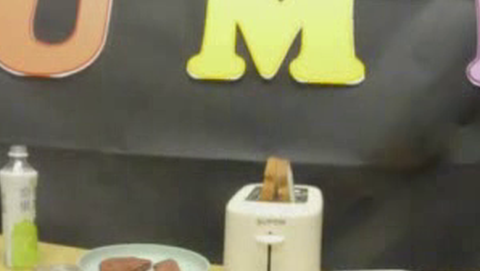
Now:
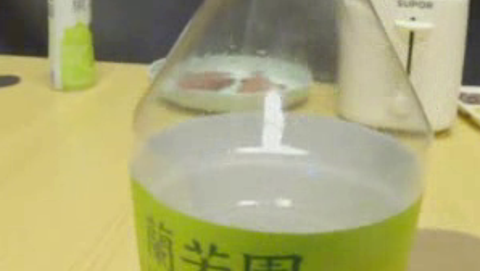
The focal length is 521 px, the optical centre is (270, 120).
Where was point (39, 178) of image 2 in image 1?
out of view
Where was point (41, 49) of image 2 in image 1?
out of view
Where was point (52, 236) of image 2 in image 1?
out of view
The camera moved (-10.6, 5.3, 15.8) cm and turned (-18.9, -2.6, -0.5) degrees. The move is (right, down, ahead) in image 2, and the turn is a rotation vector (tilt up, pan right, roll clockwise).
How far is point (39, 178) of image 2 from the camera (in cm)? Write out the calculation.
In image 1: out of view, so can't triangulate
Estimated depth ≈ 35.4 cm
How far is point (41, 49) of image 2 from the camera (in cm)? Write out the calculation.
In image 1: out of view, so can't triangulate
Estimated depth ≈ 80.8 cm
